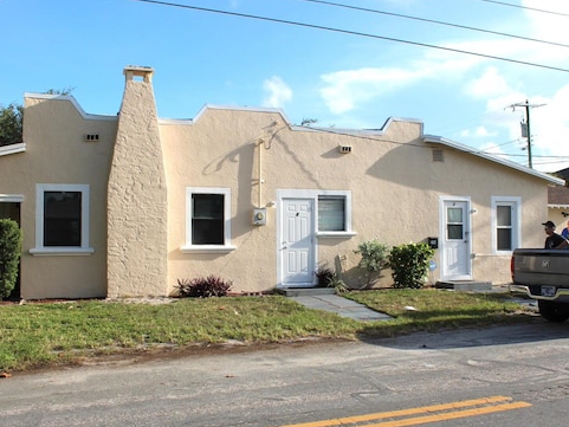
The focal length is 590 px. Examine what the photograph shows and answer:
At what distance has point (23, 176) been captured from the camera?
13.4 metres

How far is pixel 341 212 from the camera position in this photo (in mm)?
15406

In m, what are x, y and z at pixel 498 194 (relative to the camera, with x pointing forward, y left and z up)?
(16.59, -6.09, 0.54)

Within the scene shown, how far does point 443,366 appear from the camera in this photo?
7431mm

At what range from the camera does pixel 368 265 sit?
15.0m

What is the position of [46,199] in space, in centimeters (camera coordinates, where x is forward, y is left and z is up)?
(1361, 533, 32)

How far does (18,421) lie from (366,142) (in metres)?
11.7

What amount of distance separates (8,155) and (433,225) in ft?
34.7

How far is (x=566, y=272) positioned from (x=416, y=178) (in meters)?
6.80

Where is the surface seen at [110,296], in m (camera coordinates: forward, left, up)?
(13.23, 3.81, -1.82)

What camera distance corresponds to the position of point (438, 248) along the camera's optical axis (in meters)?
16.0

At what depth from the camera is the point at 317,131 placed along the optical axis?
50.0 feet

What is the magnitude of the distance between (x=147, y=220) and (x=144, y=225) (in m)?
0.12

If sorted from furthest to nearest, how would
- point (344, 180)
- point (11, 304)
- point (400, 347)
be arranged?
point (344, 180)
point (11, 304)
point (400, 347)

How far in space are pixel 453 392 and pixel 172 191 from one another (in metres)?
9.43

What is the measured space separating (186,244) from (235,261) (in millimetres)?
1257

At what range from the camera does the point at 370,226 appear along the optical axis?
50.9 ft

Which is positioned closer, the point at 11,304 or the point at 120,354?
the point at 120,354

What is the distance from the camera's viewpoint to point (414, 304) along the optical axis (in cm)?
1244

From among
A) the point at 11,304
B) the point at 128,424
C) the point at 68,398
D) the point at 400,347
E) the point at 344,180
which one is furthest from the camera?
the point at 344,180

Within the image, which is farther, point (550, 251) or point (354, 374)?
point (550, 251)

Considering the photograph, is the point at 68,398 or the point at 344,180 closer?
the point at 68,398

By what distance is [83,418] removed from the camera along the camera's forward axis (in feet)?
18.2
